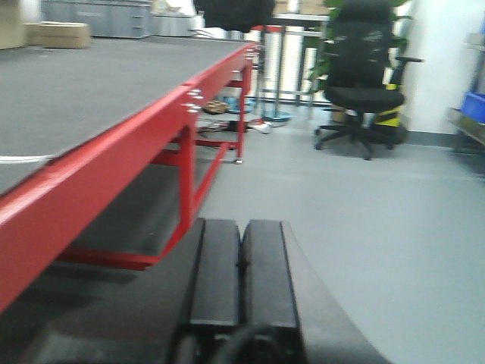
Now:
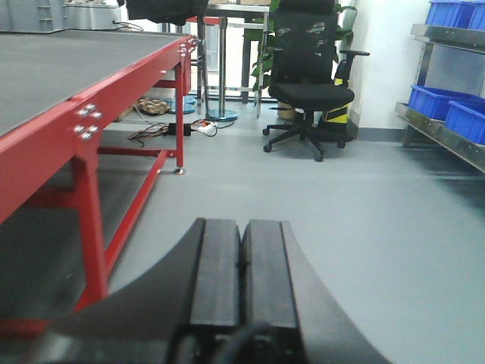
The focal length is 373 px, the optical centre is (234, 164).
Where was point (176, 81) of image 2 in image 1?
[242, 81]
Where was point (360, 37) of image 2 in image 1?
[415, 45]
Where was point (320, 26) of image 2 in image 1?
[376, 34]
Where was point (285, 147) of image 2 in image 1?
[335, 146]
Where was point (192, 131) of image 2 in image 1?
[248, 128]
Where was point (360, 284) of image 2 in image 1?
[396, 262]
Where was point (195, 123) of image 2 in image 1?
[251, 121]
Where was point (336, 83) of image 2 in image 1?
[389, 88]
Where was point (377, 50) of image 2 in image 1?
[431, 57]
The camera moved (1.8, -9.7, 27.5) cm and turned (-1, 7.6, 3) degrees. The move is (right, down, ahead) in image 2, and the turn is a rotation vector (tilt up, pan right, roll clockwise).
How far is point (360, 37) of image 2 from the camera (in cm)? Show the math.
Match in image 1: (415, 45)
Lens distortion: small
Corrected for the turn = (415, 45) rotated by (1, -7.6, -3) degrees = (352, 36)
Shift in x = 352 - 360 = -8 px, too small to triangulate
Estimated depth ≈ 298.7 cm
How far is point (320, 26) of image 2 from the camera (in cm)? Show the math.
Match in image 1: (376, 34)
Lens distortion: small
Corrected for the turn = (376, 34) rotated by (1, -7.6, -3) degrees = (316, 26)
Shift in x = 316 - 320 = -4 px, too small to triangulate
Estimated depth ≈ 274.8 cm
